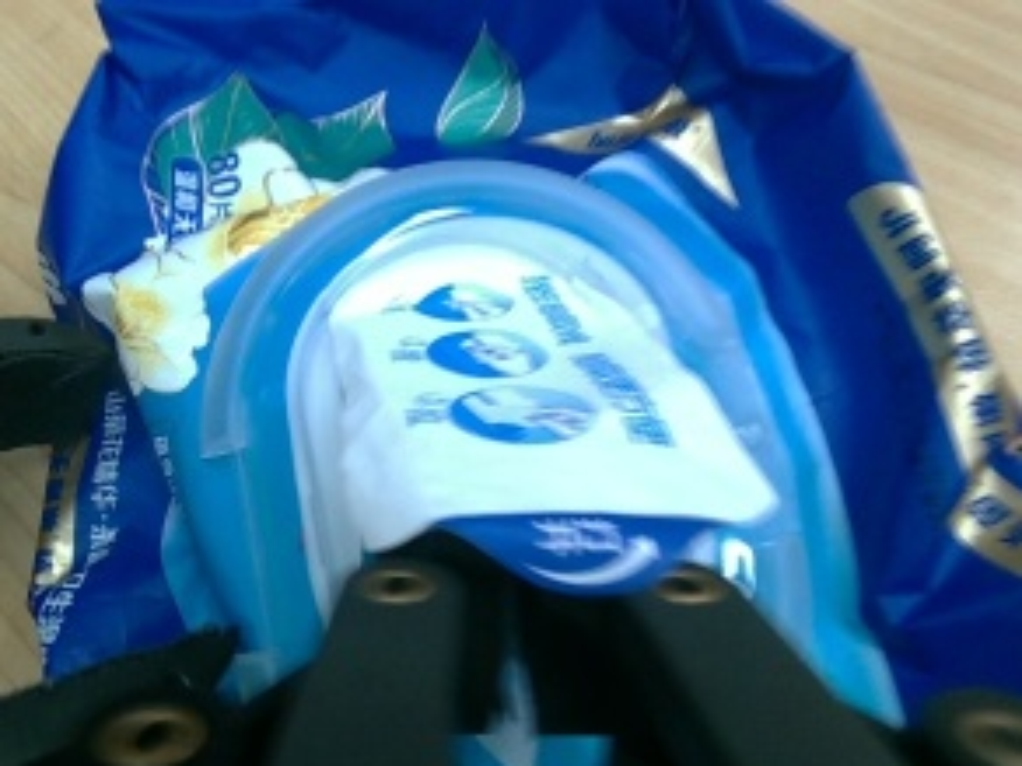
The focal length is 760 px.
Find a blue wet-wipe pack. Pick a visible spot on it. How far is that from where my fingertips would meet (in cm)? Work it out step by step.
Where the fingertips would meet: at (491, 463), depth ~ 11.2 cm
Blue wet-wipe pack: at (519, 239), depth ~ 9.7 cm
Forward = object depth - fingertip depth = 9.7 - 11.2 = -1.5 cm
Right of the fingertips ~ 0.2 cm
Down from the fingertips ~ -2.9 cm
Distance = sqrt(forward**2 + right**2 + down**2) = sqrt((-1.5)**2 + 0.2**2 + (-2.9)**2) = 3.3 cm
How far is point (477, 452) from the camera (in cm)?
8.3
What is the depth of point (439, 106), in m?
0.133
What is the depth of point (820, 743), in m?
0.051
